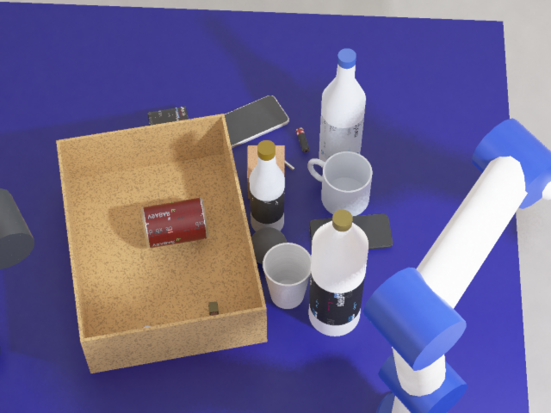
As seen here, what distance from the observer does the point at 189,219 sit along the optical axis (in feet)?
6.664

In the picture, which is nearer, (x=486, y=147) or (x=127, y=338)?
(x=486, y=147)

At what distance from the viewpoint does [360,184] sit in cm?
215.1

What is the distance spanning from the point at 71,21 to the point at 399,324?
1186 mm

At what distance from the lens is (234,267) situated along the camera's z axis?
206.0cm

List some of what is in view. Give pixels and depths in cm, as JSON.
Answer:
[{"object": "can", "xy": [175, 223], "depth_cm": 202.8}, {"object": "battery", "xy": [302, 140], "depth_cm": 219.2}]

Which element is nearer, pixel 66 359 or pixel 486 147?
pixel 486 147

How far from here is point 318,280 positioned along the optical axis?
6.084 ft

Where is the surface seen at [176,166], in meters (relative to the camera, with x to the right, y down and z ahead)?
(-0.185, -0.074, 2.175)

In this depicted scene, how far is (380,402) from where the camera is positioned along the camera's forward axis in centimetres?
189.2

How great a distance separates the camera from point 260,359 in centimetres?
196.8

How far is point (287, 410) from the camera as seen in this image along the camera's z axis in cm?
191.8

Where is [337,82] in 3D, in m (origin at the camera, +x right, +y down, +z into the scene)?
(0.104, -0.210, 1.980)

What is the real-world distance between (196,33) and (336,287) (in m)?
0.738

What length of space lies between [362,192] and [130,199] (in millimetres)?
425

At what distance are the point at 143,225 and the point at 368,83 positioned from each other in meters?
0.555

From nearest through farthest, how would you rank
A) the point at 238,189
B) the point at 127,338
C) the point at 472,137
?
the point at 127,338 → the point at 238,189 → the point at 472,137

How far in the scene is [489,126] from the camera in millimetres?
2227
